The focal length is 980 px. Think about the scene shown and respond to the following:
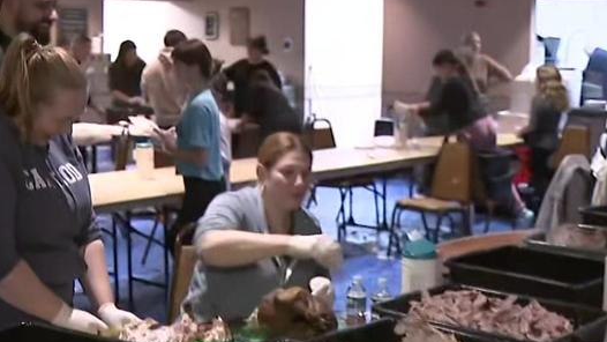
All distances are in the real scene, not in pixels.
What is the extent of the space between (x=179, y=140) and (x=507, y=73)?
603 cm

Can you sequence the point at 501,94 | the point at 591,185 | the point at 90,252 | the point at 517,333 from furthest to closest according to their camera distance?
1. the point at 501,94
2. the point at 591,185
3. the point at 90,252
4. the point at 517,333

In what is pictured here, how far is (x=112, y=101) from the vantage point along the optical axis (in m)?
10.5

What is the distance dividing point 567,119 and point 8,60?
23.0ft

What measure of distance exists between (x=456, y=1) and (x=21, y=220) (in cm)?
932

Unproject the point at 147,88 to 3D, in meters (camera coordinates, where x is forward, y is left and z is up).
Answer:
(8.37, 1.33, 0.70)

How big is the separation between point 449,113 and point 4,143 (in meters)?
5.33

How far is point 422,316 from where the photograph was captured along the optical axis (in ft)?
6.40

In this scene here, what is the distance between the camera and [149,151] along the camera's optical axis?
5.54 meters

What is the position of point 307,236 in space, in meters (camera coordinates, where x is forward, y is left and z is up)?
(2.66, -0.01, -0.18)

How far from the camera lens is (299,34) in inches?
484

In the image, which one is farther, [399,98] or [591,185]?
[399,98]

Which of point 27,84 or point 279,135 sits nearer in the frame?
point 27,84

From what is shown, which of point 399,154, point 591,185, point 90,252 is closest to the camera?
point 90,252

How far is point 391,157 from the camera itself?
6552mm

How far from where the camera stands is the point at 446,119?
284 inches

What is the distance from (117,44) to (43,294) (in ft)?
43.0

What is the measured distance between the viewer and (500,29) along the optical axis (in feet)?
34.6

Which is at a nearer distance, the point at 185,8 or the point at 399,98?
the point at 399,98

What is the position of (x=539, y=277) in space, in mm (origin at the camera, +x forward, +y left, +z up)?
(2459, -588, -266)

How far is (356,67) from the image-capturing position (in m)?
14.2

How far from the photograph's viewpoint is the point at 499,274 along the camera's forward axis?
2266 millimetres

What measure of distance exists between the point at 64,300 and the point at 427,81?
936 cm
